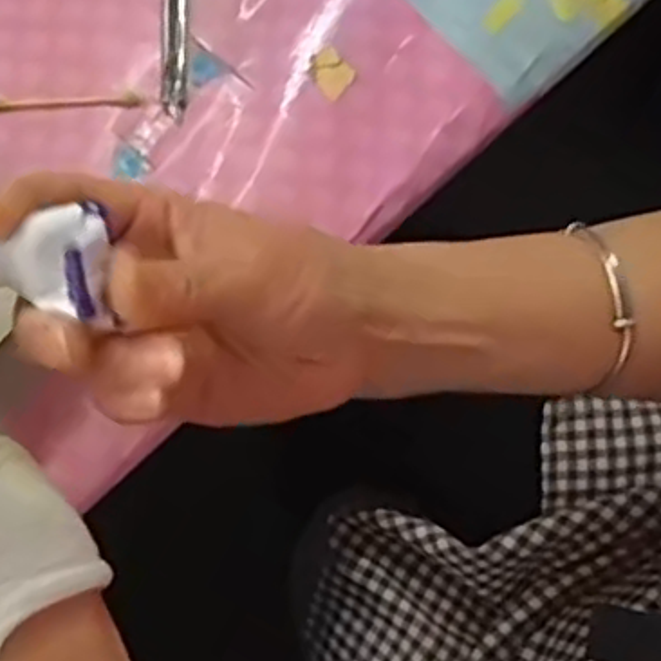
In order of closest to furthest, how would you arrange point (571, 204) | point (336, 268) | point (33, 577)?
point (33, 577) → point (336, 268) → point (571, 204)

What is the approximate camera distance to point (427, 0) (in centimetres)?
46.6

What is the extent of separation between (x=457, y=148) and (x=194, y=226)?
0.587 ft

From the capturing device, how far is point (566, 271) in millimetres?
364

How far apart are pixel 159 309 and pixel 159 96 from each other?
0.665 ft

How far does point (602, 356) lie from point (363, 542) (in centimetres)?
22.9

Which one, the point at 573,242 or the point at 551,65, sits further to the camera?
the point at 551,65

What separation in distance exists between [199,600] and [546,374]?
42.0cm

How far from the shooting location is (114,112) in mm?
441

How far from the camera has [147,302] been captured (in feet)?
0.865

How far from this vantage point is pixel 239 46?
17.90 inches

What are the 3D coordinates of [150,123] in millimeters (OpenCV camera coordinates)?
(-79, -90, 441)

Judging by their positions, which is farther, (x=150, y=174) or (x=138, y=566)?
(x=138, y=566)

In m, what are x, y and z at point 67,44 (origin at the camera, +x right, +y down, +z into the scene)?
(-0.118, -0.128, 0.451)

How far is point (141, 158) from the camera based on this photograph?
0.436m

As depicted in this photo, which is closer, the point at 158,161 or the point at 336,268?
the point at 336,268

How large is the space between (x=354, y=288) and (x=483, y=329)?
55 millimetres

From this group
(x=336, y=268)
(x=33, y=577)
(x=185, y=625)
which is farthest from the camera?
(x=185, y=625)

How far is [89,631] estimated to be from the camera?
0.258 meters

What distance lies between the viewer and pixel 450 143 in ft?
1.480

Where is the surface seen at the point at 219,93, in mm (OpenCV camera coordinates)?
(-49, -105, 447)

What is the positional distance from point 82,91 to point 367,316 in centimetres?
19.9

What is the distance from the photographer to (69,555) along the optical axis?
256 millimetres
